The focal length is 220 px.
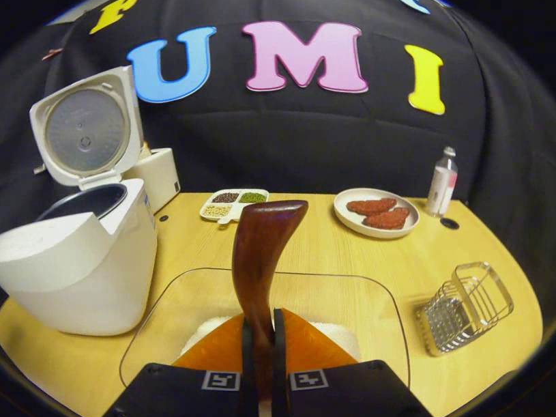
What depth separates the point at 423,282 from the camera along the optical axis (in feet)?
0.903

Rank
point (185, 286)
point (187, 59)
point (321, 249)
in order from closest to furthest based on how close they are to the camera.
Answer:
point (185, 286) < point (321, 249) < point (187, 59)

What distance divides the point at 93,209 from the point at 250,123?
0.498 metres

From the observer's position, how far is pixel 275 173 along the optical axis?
27.05 inches

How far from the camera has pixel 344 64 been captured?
1.579 feet

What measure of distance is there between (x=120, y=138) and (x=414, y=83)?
0.806m

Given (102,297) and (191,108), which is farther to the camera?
(191,108)

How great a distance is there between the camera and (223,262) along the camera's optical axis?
0.351 m

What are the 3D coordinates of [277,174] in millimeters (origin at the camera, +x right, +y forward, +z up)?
(-1, 688, 123)

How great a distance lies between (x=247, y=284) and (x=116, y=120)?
37.6cm

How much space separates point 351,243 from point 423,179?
0.503 m

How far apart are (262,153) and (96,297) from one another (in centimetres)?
60.5

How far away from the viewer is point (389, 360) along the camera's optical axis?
6.49 inches

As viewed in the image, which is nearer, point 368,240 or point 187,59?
point 368,240

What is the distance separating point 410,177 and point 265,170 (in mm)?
503

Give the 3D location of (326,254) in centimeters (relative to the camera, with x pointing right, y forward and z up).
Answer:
(8.5, 36.5, -8.9)

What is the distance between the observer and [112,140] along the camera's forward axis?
0.283 m

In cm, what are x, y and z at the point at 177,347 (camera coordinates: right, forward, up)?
(-11.8, 19.1, -19.0)

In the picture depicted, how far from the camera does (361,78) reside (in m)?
0.500

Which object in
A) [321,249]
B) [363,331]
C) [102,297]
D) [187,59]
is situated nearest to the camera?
[102,297]

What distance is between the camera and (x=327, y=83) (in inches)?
20.56

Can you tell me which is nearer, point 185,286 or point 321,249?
point 185,286

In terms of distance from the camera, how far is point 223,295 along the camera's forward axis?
0.280 meters
